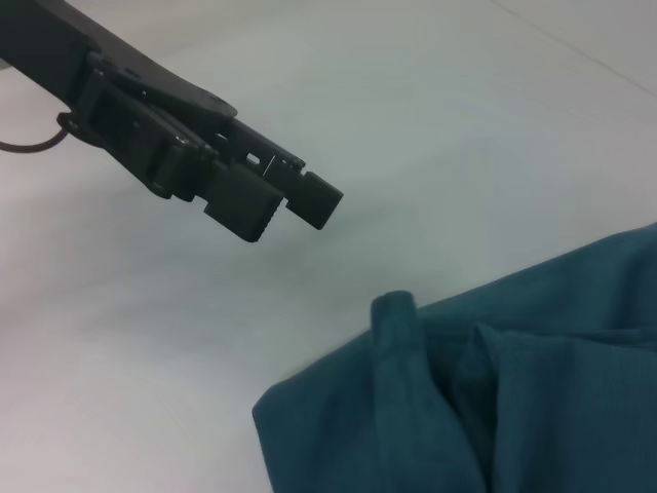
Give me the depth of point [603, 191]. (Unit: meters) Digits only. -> 0.37
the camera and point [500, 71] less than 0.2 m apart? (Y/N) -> N
